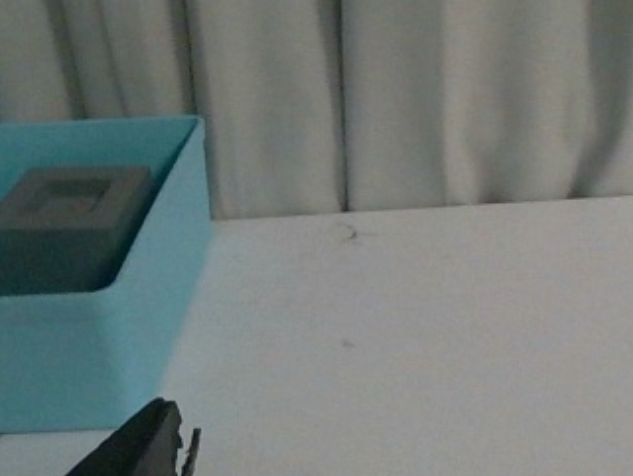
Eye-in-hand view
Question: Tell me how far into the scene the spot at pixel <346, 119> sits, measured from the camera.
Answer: about 62.5 cm

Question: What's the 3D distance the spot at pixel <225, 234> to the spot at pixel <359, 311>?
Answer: about 15.5 cm

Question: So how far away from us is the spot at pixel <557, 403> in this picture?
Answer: about 45.6 cm

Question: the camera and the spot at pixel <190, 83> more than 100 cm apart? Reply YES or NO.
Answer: NO

